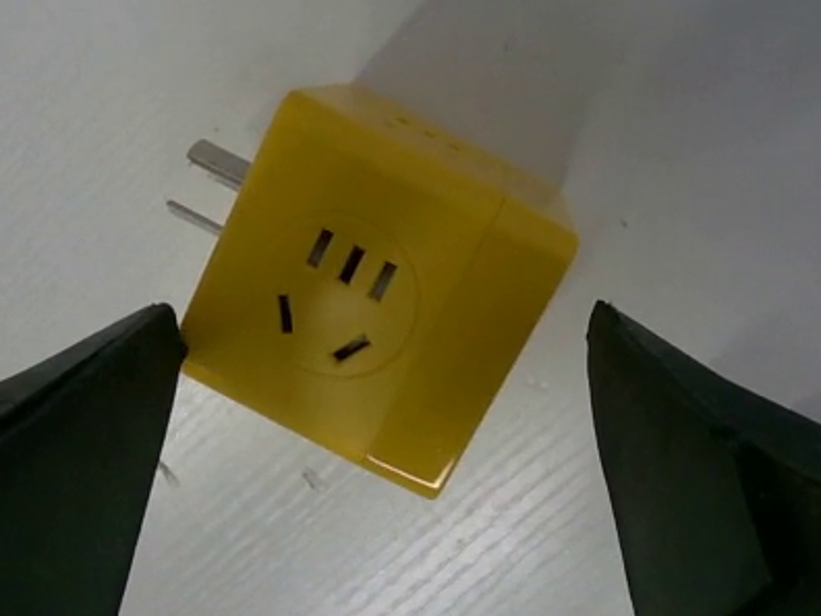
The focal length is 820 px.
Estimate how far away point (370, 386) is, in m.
0.146
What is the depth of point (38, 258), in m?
0.213
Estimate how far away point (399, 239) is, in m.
0.140
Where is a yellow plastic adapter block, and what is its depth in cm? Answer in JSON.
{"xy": [388, 262], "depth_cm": 14.1}
